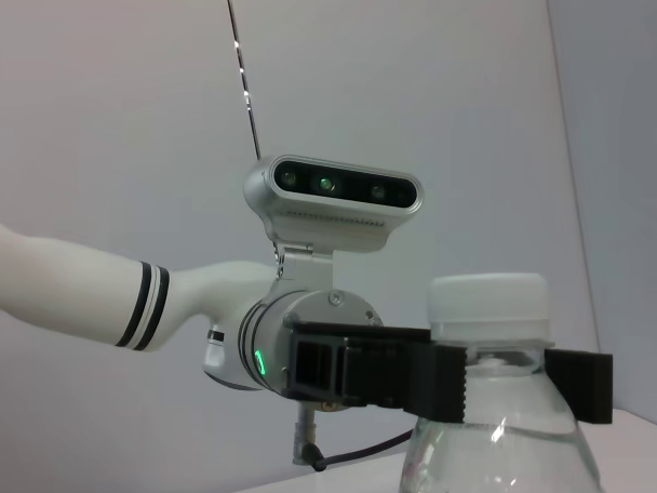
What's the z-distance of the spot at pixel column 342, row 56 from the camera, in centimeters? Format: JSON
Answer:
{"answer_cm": 76.5}
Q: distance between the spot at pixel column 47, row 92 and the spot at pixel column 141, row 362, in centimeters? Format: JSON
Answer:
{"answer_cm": 30.9}
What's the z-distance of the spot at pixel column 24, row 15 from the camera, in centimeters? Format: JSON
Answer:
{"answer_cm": 70.7}
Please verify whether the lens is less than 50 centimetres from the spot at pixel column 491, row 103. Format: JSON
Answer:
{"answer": false}
